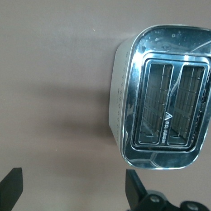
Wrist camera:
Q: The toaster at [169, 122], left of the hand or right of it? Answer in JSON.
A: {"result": "right"}
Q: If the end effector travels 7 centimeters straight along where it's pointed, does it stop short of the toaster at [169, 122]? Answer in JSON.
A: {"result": true}
